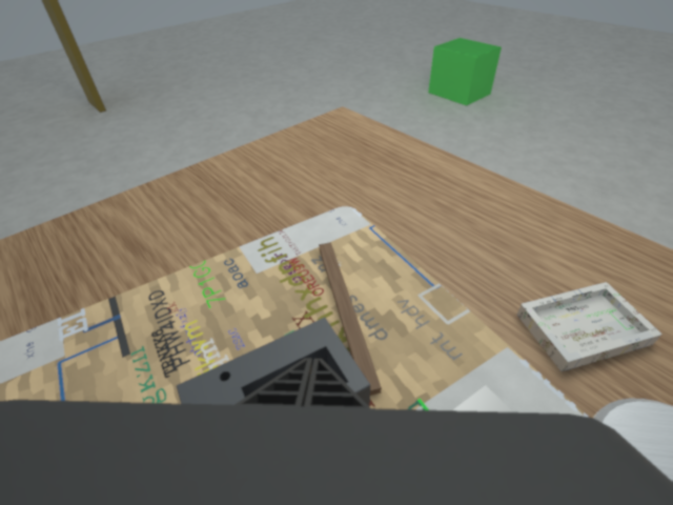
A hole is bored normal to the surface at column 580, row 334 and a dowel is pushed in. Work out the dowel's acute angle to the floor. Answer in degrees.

about 90 degrees

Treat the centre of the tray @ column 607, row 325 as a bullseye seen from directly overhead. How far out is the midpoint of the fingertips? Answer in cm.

about 23.1 centimetres

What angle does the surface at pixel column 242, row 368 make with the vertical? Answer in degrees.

about 90 degrees

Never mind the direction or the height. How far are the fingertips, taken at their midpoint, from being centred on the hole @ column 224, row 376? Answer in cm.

about 6.1 centimetres

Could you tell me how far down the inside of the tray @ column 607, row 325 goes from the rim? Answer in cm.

about 0.8 centimetres

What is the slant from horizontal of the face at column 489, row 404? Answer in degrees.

about 0 degrees

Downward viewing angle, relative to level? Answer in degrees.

about 43 degrees

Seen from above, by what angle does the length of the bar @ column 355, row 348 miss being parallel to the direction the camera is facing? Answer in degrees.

about 12 degrees

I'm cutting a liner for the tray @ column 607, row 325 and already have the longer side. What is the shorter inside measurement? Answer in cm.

about 4.5 centimetres

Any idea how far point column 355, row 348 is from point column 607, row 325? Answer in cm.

about 20.2 centimetres

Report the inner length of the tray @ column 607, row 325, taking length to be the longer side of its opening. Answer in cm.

about 7.1 centimetres

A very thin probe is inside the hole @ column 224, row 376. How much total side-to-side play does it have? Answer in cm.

about 0.6 centimetres

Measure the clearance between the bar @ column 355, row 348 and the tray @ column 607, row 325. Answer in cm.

about 13.3 centimetres

